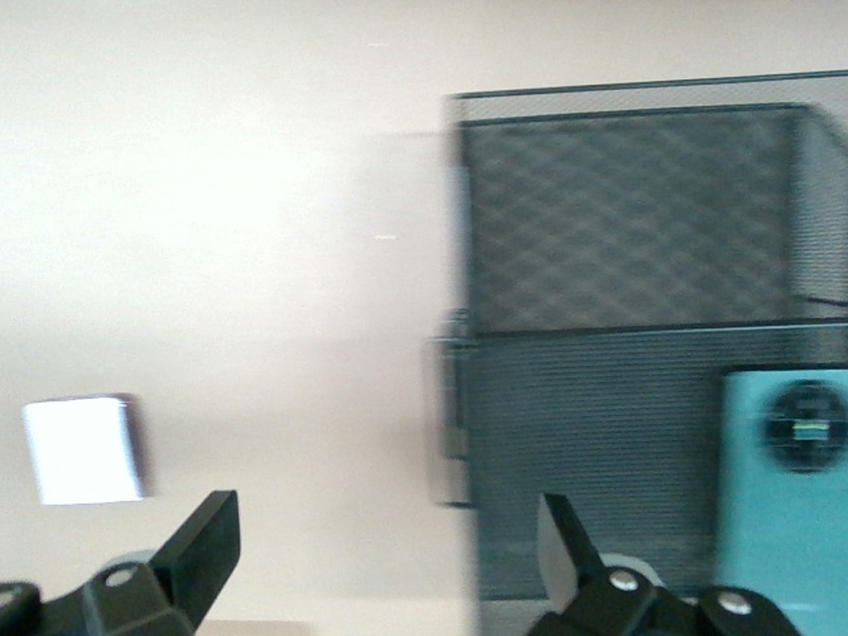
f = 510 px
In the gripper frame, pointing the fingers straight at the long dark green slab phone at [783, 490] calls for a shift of 18.5 centimetres to the right and 3.3 centimetres down.
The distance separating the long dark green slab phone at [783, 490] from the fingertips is 20.3 centimetres.
